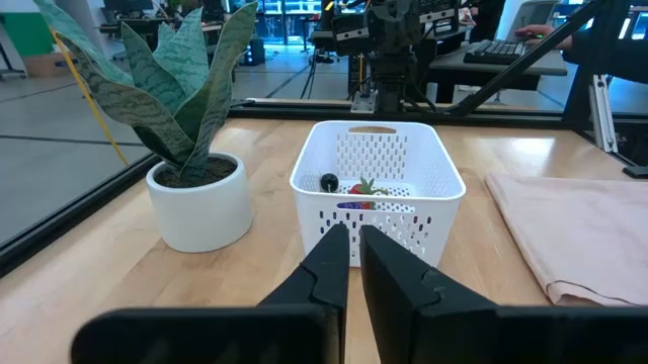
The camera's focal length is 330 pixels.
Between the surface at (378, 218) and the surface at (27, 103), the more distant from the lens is the surface at (27, 103).
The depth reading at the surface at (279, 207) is 410 millimeters.
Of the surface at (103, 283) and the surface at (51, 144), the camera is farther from the surface at (51, 144).
